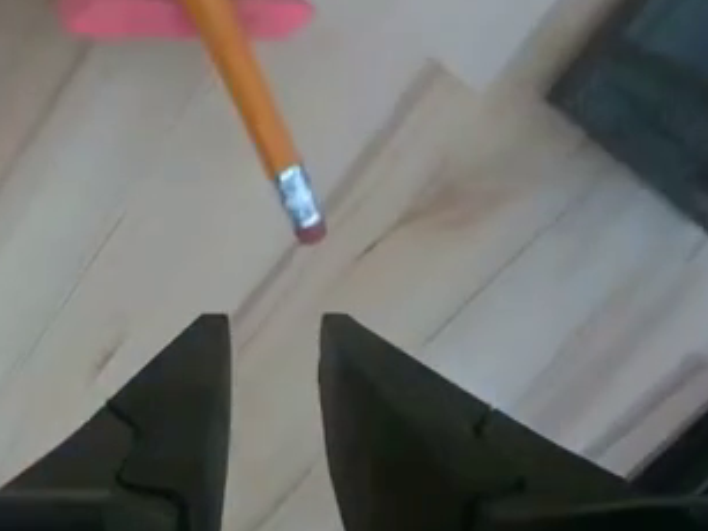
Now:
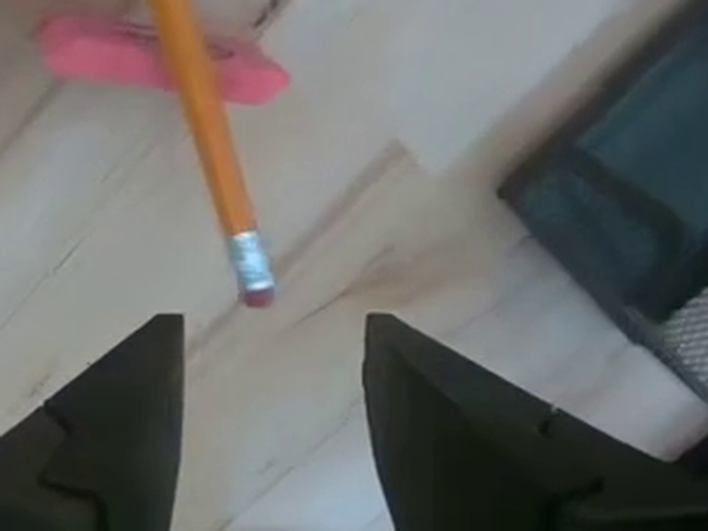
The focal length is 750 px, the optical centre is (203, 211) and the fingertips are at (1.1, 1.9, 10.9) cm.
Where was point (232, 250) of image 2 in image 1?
[280, 190]
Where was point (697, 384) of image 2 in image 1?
out of view
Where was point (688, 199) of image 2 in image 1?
out of view
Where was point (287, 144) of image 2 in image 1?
[321, 74]
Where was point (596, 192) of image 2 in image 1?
[651, 84]
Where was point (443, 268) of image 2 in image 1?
[502, 183]
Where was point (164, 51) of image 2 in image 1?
[184, 0]
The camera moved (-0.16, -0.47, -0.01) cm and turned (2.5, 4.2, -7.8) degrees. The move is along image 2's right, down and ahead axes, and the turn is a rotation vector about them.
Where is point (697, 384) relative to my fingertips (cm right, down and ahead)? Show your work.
In image 1: out of view, so can't triangulate
Estimated depth ≈ 24.0 cm
Right of the camera ≈ 16.0 cm
Down from the camera ≈ 5.6 cm
Offset = (right, down, depth) − fingertips = (16.0, 5.6, 24.0) − (1.1, 1.9, 10.9) = (14.9, 3.7, 13.1) cm
Between the fingers? no
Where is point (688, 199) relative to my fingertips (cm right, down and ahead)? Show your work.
In image 1: out of view, so can't triangulate
Estimated depth ≈ 24.0 cm
Right of the camera ≈ 15.7 cm
Down from the camera ≈ -0.4 cm
Offset = (right, down, depth) − fingertips = (15.7, -0.4, 24.0) − (1.1, 1.9, 10.9) = (14.6, -2.3, 13.1) cm
Between the fingers? no
